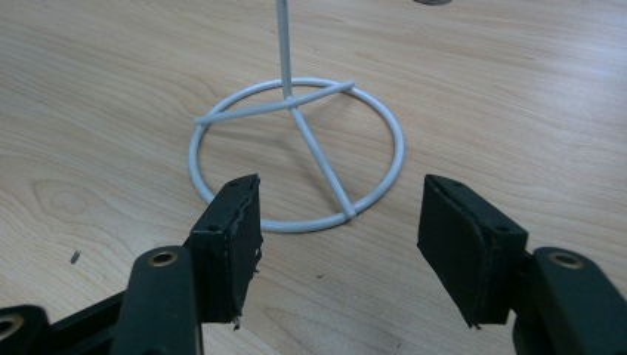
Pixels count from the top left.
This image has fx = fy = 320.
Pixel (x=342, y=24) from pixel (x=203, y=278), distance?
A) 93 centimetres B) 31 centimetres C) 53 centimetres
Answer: B)
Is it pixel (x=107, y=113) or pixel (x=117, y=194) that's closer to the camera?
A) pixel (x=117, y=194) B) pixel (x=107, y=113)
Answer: A)
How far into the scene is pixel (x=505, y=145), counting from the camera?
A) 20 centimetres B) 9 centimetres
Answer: A)
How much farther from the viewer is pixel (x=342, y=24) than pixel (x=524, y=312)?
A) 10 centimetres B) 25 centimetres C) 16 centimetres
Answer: B)
